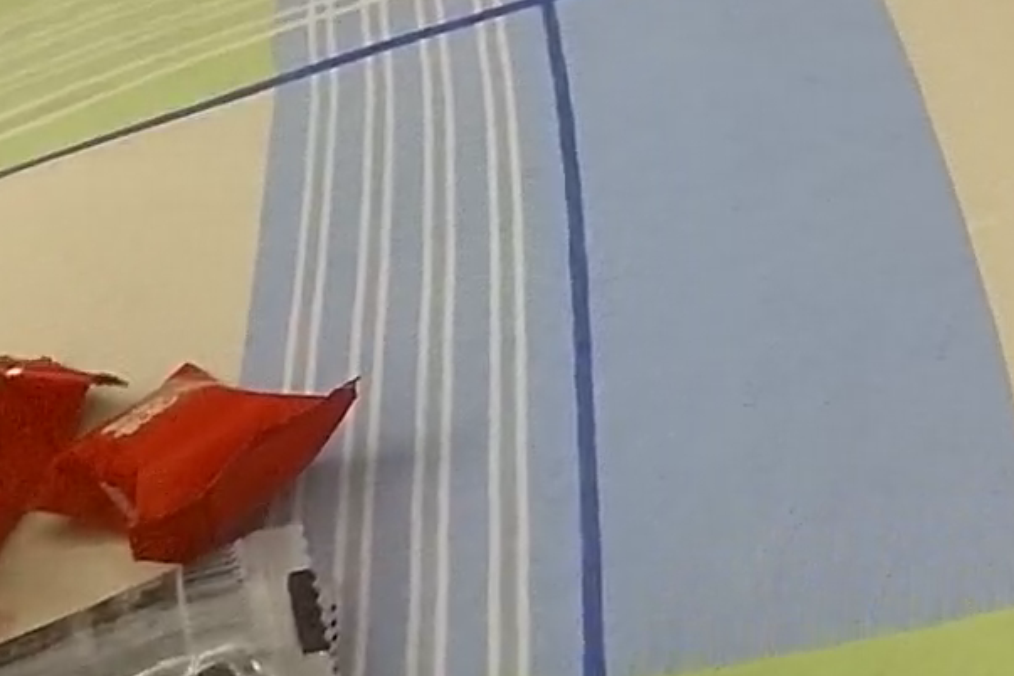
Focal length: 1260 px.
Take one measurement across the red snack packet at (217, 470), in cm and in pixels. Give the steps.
Actual span ≈ 3.0 cm
Edges: (160, 389), (254, 522)
Span in the image = √((254 − 160)² + (522 − 389)²) = 163 px
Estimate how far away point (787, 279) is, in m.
0.230
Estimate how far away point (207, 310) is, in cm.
27.1
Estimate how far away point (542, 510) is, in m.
0.219
